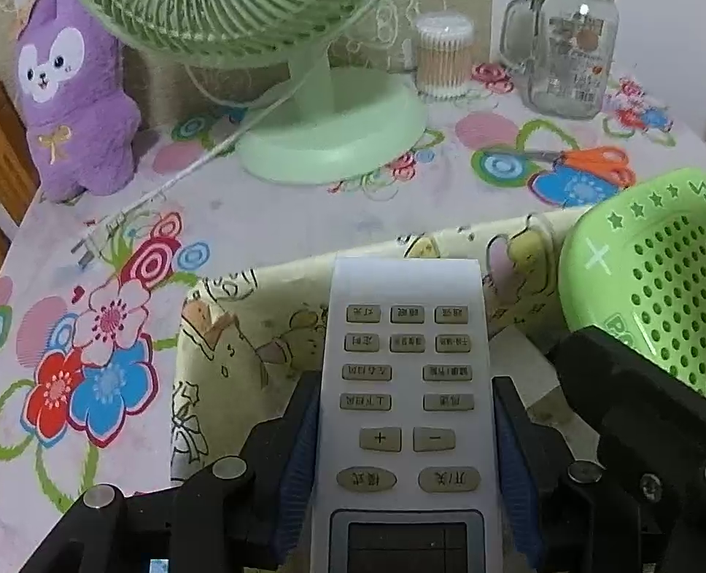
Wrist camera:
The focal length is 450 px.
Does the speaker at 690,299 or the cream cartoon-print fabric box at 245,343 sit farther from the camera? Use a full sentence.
Out of the speaker at 690,299 and the cream cartoon-print fabric box at 245,343, the one further from the camera is the cream cartoon-print fabric box.
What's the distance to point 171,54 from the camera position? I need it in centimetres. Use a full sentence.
The range from the camera to point 171,54 is 24.0 centimetres.
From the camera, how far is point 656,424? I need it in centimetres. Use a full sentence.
Point 656,424 sits 5.6 centimetres from the camera.
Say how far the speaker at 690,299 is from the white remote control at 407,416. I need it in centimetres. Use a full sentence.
The direct distance between the speaker at 690,299 and the white remote control at 407,416 works out to 7.5 centimetres.
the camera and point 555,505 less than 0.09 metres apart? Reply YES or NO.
YES
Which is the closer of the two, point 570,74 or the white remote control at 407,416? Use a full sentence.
In the comparison between point 570,74 and the white remote control at 407,416, the closer to the camera is the white remote control at 407,416.
